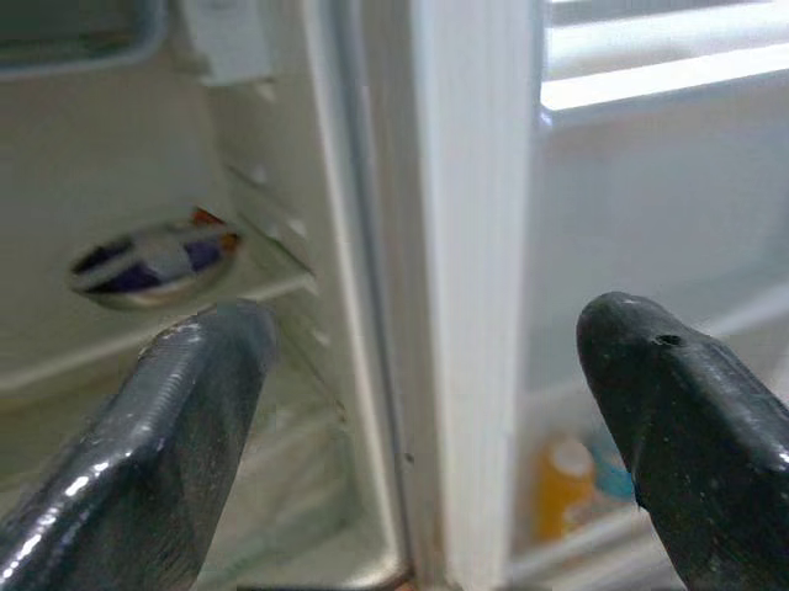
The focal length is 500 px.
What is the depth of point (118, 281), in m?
0.438
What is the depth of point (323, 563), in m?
0.608
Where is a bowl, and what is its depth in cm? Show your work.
Location: (154, 251)
Edges: (81, 294), (242, 233)
Size in the image = √((242 - 81)² + (294 - 233)²) = 172 px
Real size ≈ 15.0 cm
Distance from the camera = focal length · real size / size in the image = 500 · 15.0 / 172 = 43.6 cm
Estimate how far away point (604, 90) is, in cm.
27.8
